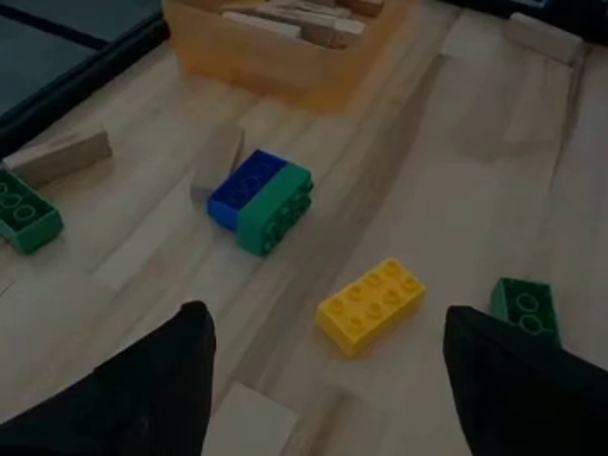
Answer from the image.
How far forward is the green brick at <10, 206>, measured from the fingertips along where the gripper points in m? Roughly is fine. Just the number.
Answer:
0.25
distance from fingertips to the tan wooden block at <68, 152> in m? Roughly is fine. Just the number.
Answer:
0.35
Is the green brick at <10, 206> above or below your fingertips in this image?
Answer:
above
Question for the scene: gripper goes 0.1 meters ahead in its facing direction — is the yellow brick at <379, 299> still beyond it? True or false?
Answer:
true
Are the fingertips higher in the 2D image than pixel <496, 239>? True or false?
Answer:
false
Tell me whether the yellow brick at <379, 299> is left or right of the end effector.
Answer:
right
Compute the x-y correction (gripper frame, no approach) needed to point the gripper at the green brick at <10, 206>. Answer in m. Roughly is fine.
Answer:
0.19 to the left, 0.05 down
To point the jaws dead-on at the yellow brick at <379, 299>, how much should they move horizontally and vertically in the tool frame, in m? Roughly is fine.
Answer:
0.04 to the right, 0.09 down
